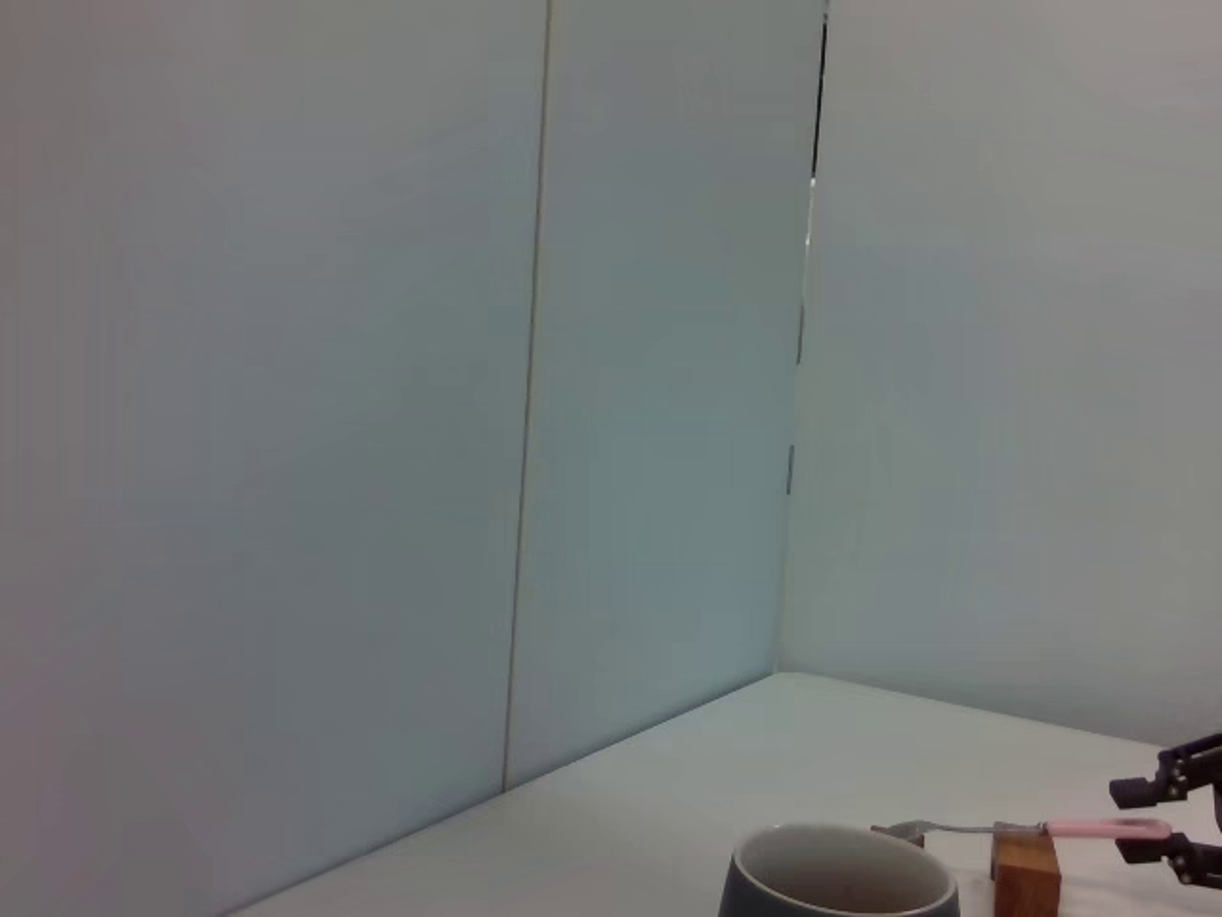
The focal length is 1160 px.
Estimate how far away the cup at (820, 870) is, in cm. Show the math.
True size ~ 7.9 cm
Edge pixels: (730, 870), (946, 870)
Size in pixels = 946 - 730 = 216 px
Distance = focal length * true size / size in pixels = 1160 * 7.9 / 216 = 42.4 cm
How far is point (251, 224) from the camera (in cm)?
51.7
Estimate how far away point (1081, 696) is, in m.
0.95
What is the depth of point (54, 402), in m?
0.45
